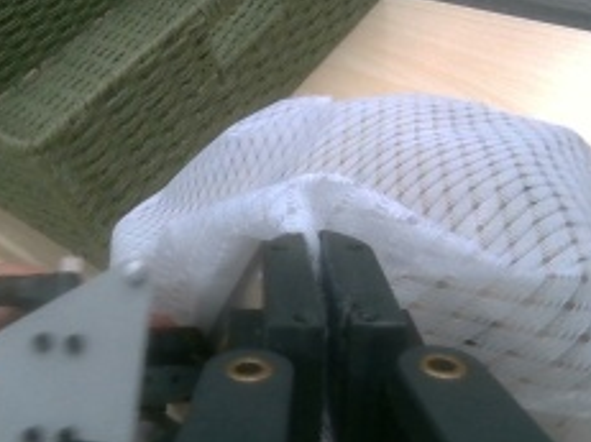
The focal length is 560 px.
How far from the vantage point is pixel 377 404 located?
77mm

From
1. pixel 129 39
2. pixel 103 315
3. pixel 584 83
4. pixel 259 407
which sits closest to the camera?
pixel 259 407

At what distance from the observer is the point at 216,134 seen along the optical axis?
0.406 metres

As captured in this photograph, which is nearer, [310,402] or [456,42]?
[310,402]

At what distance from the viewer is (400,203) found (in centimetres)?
11.8

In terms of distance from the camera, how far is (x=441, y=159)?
12.7 centimetres

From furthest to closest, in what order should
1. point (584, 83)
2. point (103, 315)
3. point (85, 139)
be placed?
point (584, 83) → point (85, 139) → point (103, 315)

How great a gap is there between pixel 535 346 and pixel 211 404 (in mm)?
65

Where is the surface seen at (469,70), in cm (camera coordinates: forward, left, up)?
(45.4, -13.7, 11.9)

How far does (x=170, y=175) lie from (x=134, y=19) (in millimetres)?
278

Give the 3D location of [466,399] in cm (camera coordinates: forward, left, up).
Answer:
(6.4, -1.9, -2.0)

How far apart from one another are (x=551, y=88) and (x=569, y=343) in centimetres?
37.8

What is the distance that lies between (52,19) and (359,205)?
1.736 feet

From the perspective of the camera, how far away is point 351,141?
143mm

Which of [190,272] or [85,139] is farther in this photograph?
[85,139]

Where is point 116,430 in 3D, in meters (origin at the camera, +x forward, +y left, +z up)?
(0.122, 0.041, -0.048)

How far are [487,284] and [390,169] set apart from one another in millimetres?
39

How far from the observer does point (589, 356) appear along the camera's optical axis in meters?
0.101

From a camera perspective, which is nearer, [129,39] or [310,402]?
[310,402]

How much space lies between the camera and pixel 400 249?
0.111 m

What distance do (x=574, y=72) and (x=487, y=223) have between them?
38.8 cm

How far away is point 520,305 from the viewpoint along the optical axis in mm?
100

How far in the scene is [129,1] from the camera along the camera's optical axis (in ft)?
1.964
